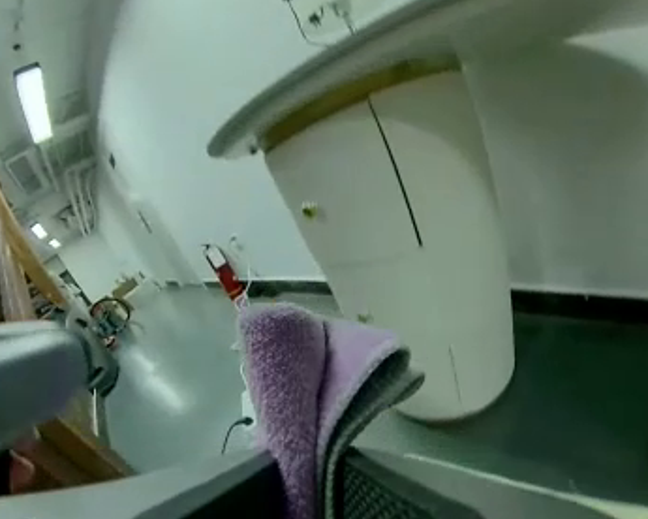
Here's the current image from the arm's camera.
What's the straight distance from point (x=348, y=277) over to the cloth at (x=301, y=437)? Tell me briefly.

About 415 mm apart.

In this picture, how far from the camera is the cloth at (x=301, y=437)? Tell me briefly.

81 mm or so.

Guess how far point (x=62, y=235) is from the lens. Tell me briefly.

Depth: 4865 mm.

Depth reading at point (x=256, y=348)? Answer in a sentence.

I'd say 92 mm.

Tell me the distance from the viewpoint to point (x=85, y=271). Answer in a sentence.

It's about 5026 mm away.

